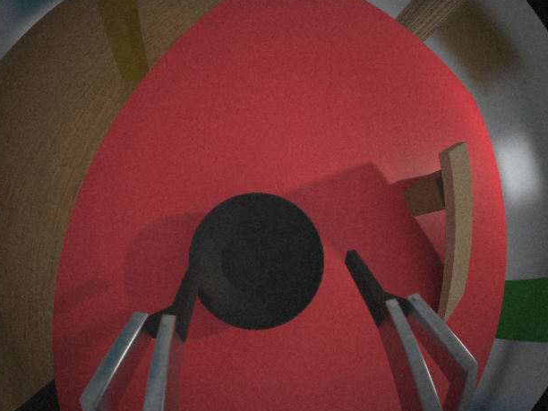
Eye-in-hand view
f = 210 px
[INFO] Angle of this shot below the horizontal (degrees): 69 degrees
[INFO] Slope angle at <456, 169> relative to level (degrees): 17 degrees
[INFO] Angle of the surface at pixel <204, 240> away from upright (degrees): 46 degrees
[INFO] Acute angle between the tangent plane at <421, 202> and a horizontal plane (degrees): 90 degrees
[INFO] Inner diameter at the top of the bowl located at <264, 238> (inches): 3.7 inches
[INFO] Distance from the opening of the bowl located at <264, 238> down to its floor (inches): 0.9 inches
